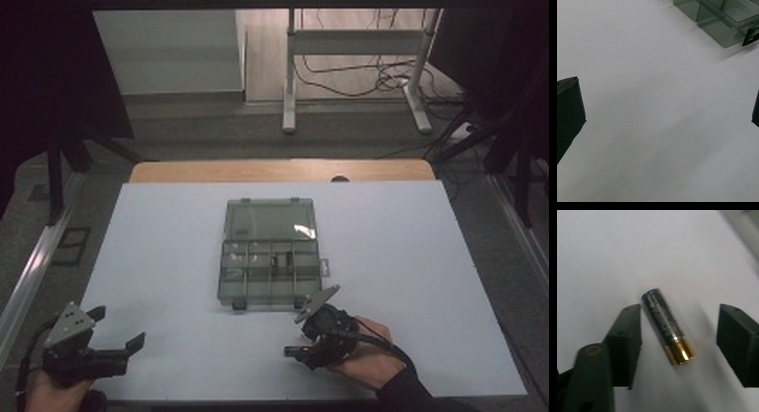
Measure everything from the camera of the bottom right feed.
> is the surface at (666, 264) further away than 3 inches from cam
yes
> At what distance from the camera does the black AA battery at pixel (667, 325) appear? A rough figure will do. Spell it out.
four inches
> How far is the surface at (639, 403) located from the black AA battery at pixel (667, 325)? A rough figure will do. Spell it out.
two inches
> What distance is the surface at (710, 361) from the camera at? A rough figure will do. Spell it out.
five inches
> At what distance from the camera does the surface at (750, 236) appear? A rough figure will do. Spell it out.
five inches
> Calculate the distance from the surface at (710, 361) to the surface at (655, 314). A rough figure will do. Spell it out.
two inches
